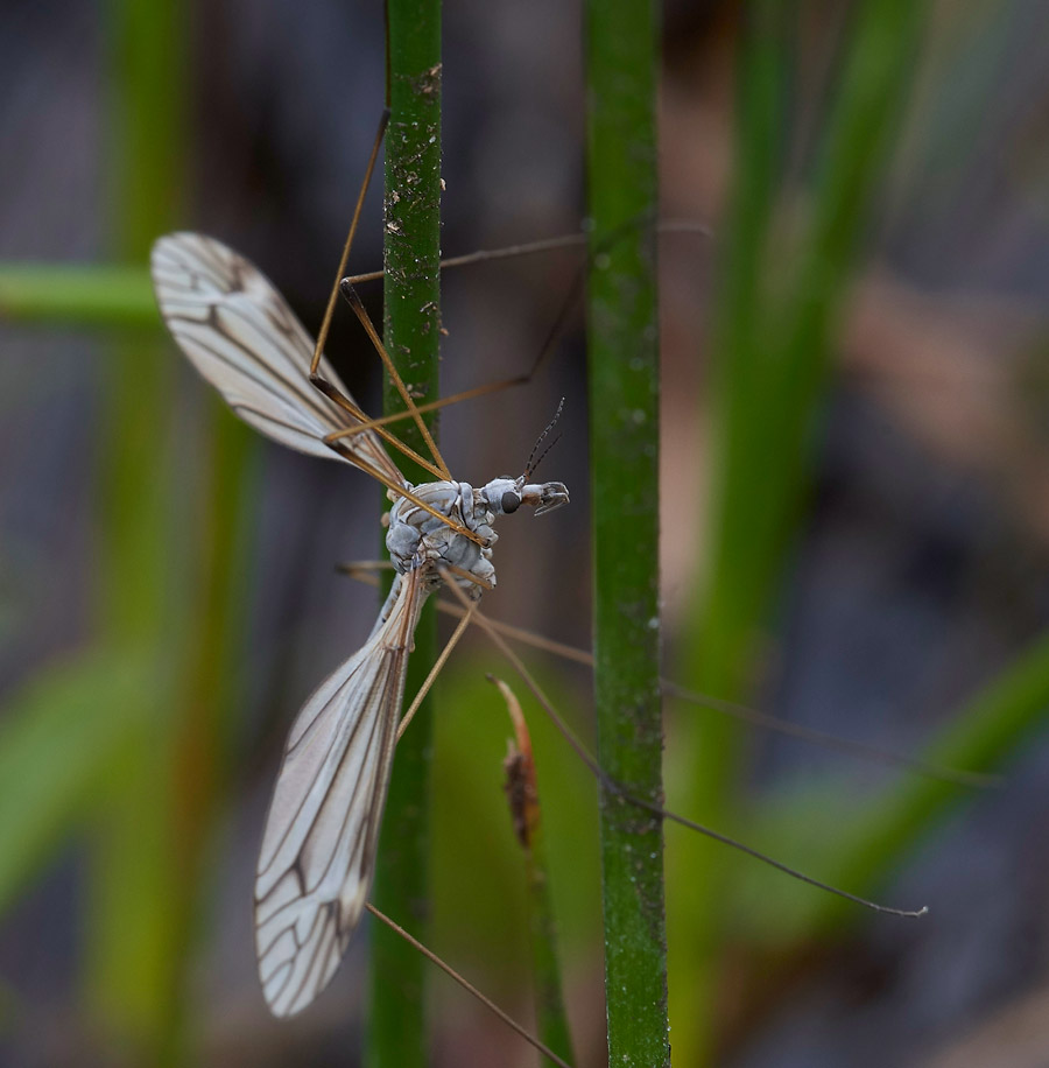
How far away does the crane fly sit from the point where this was shot, in m? -> 0.073 m
